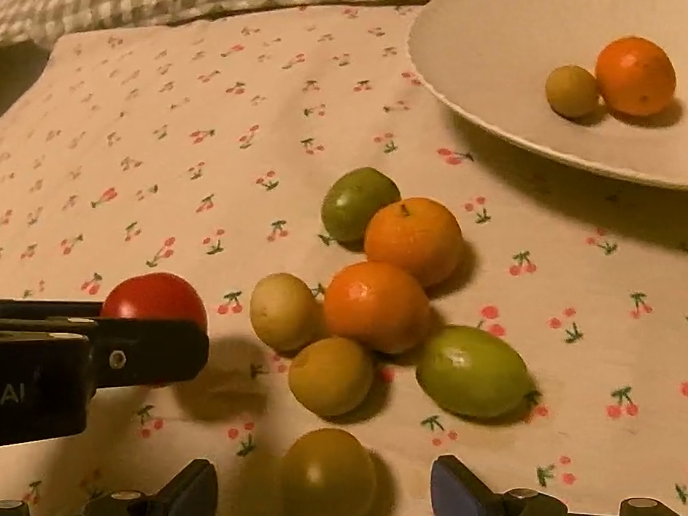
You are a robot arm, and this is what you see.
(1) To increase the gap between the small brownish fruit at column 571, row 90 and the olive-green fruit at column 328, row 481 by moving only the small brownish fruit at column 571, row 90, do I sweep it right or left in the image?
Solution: right
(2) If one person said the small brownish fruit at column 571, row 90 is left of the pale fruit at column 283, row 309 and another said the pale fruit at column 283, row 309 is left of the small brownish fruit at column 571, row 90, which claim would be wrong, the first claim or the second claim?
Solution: the first claim
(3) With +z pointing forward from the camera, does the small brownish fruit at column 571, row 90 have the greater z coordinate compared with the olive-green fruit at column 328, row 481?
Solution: yes
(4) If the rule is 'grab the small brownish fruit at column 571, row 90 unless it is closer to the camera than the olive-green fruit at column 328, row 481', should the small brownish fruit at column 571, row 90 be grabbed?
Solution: yes
